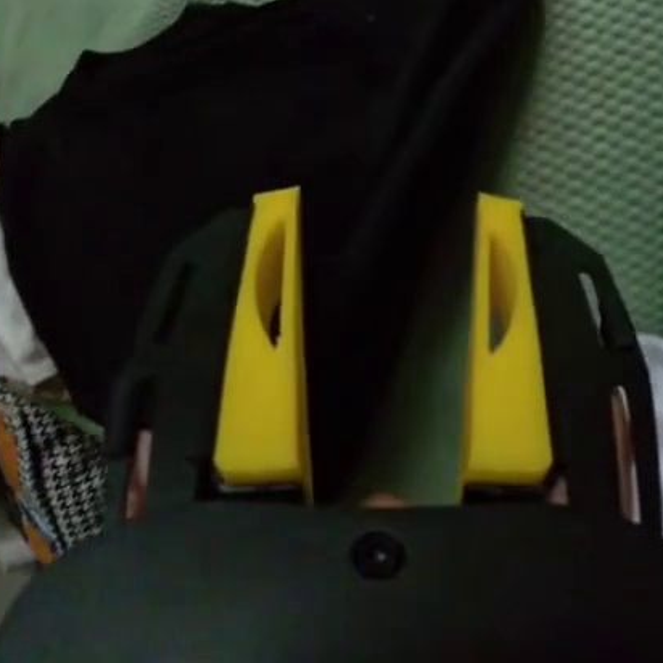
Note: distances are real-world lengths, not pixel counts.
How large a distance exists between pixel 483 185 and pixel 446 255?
0.044 m

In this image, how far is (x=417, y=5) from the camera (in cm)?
19.1

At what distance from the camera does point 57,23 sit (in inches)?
15.57

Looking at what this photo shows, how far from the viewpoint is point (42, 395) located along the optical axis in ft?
2.158

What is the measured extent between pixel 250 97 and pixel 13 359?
55.6 centimetres

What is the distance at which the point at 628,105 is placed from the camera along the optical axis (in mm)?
162

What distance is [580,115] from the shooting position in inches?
6.99

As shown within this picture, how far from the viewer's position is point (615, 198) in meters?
0.183

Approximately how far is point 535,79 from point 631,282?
0.115 metres

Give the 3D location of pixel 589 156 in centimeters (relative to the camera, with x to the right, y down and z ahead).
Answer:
(12.5, -8.0, 18.3)

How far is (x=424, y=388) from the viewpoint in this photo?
27.9cm

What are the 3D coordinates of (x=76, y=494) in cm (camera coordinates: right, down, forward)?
(-65.7, 44.8, 107.0)

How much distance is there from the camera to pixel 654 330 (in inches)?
7.65

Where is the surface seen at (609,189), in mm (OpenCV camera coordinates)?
(134, -64, 183)

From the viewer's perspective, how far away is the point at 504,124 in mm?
200
